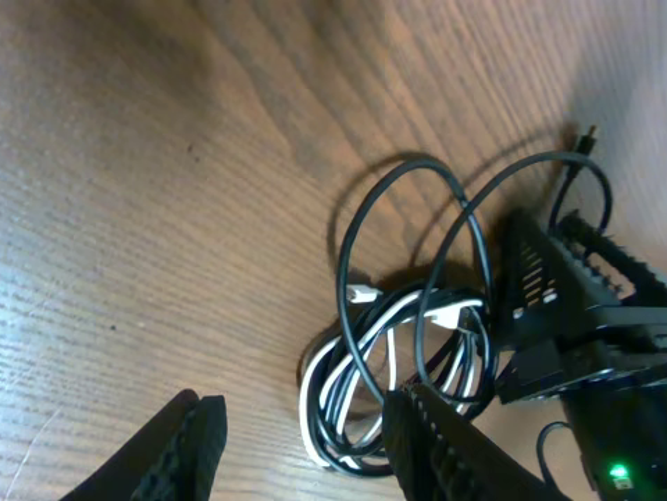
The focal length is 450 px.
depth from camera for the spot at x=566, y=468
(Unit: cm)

approx. 59.5 cm

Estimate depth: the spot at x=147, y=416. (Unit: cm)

approx. 18.2 cm

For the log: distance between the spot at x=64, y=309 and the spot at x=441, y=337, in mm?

approx. 211 mm

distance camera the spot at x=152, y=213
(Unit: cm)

approx. 14.9 cm

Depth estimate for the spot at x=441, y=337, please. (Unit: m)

approx. 0.283 m

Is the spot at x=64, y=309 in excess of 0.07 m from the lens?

yes

